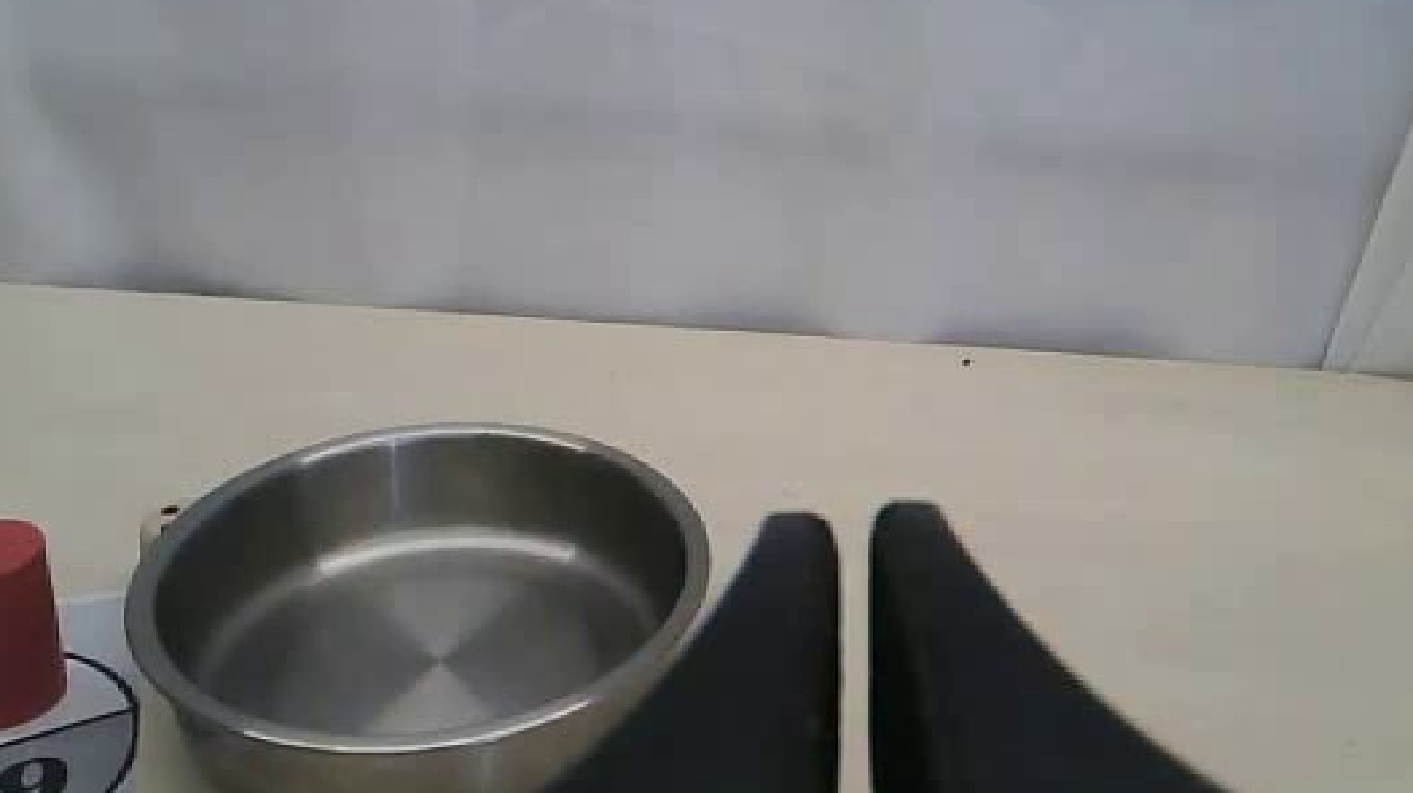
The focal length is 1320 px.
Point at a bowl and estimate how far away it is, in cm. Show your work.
Position in the image: (345, 767)
Edge pixels: (137, 664), (707, 589)
Size in pixels = sqrt((707 - 137)^2 + (664 - 589)^2) = 575 px
Actual size: about 16.7 cm
Depth = focal length * actual size / size in pixels = 1320 * 16.7 / 575 = 38.3 cm
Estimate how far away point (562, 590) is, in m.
0.492
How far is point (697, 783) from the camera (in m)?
0.072
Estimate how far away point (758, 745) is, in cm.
7.6
